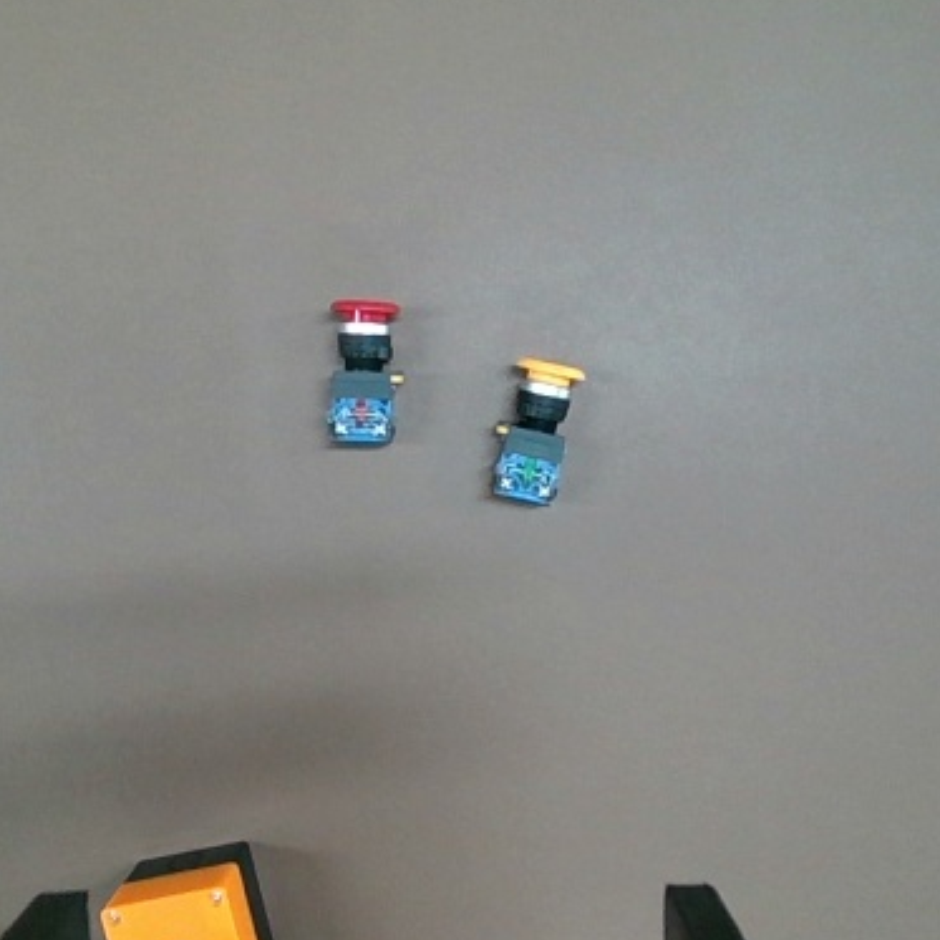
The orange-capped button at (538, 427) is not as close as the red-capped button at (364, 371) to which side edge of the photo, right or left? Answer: left
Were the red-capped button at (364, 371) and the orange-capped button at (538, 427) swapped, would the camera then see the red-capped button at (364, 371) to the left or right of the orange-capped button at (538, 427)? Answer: right
